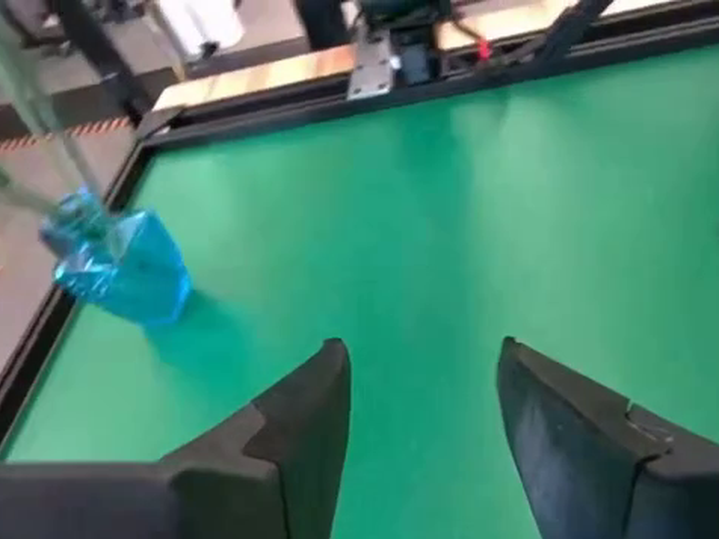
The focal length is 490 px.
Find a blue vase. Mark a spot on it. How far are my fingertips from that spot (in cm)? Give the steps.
Where the fingertips would meet: at (427, 362), depth ≈ 11.0 cm
Blue vase: at (121, 271), depth ≈ 37.6 cm
Forward = object depth - fingertip depth = 37.6 - 11.0 = 26.6 cm
Right of the fingertips ≈ -21.1 cm
Down from the fingertips ≈ -2.3 cm
Distance = √(forward² + right² + down²) = √(26.6² + (-21.1)² + (-2.3)²) = 34.0 cm
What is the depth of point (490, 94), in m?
0.536
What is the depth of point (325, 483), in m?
0.080
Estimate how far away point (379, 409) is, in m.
0.341
